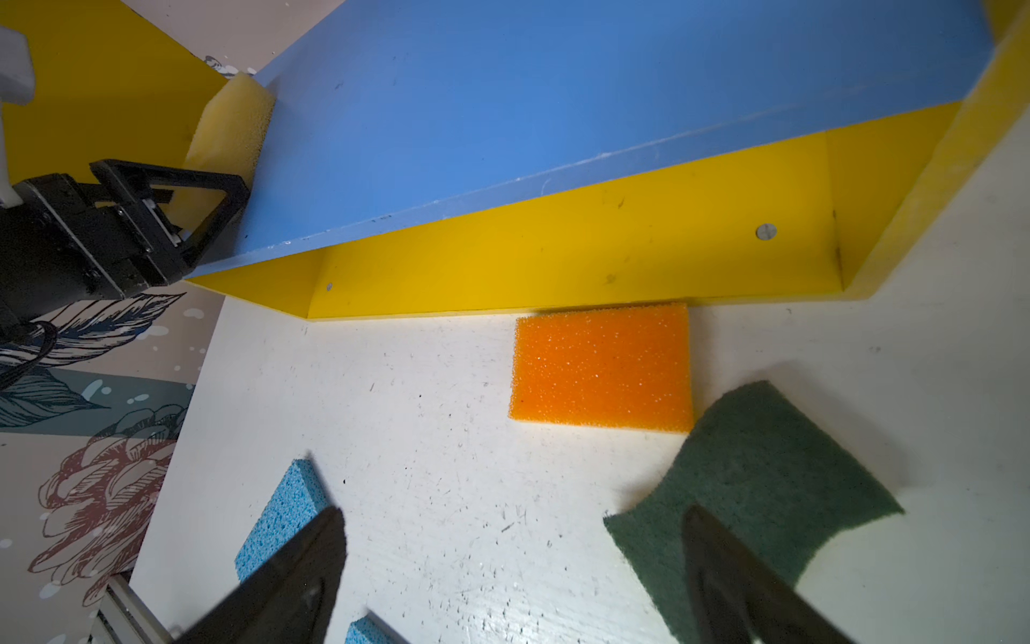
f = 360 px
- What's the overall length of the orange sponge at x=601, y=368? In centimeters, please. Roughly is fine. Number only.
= 11
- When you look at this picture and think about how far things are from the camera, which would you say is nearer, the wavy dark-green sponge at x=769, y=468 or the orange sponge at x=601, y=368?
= wavy dark-green sponge
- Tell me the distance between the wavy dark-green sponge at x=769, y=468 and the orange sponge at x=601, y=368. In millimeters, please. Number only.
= 93
